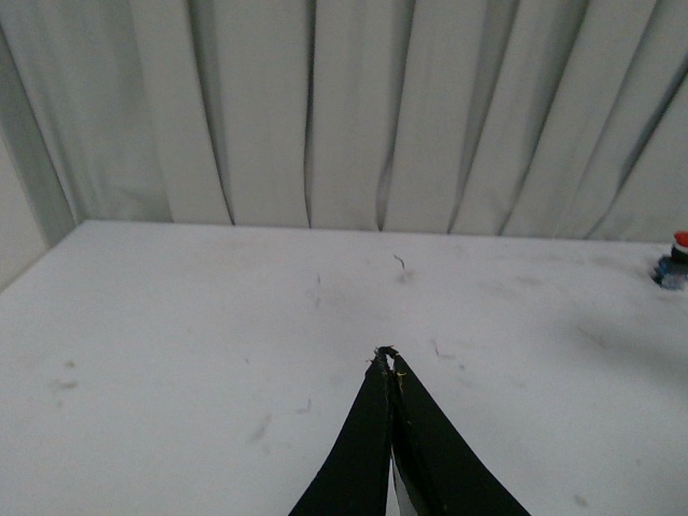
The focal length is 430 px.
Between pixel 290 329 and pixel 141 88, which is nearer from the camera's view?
pixel 290 329

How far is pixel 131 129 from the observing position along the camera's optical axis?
23.08 inches

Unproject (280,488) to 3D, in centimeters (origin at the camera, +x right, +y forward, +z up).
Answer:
(-5.1, 33.3, -17.6)

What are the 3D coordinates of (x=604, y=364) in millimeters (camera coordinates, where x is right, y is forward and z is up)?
(286, 467, -111)

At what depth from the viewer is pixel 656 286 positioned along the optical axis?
596mm

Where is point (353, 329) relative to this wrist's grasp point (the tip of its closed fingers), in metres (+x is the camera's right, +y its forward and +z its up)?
(0.001, 0.394, -0.055)

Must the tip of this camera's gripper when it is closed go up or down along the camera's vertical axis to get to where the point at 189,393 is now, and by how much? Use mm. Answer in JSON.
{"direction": "down", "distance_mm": 103}

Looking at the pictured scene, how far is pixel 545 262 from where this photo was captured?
0.636 metres

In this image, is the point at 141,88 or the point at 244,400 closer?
the point at 244,400

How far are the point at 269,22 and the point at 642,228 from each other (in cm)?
62.8

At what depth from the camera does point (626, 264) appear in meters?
0.638

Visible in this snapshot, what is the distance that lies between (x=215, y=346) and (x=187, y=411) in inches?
3.34

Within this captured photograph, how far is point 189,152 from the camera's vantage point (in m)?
0.598

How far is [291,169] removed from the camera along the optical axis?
0.616 meters

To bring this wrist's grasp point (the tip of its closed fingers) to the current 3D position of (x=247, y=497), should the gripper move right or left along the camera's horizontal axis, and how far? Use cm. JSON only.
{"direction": "left", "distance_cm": 8.3}

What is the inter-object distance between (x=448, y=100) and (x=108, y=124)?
1.500ft

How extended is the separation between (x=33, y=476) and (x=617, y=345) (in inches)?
23.20

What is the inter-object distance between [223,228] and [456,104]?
391mm

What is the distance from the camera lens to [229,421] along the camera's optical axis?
15.01 inches

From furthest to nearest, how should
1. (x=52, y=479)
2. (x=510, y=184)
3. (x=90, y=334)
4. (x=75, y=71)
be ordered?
(x=510, y=184), (x=75, y=71), (x=90, y=334), (x=52, y=479)

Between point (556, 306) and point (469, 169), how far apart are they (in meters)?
0.222

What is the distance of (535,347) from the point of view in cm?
48.5

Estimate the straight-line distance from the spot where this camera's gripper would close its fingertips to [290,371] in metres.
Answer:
0.352

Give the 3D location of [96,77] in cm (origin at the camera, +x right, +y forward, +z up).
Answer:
(-31.7, 54.0, 23.7)

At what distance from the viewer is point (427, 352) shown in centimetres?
47.0

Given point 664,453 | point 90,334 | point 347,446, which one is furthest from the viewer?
point 90,334
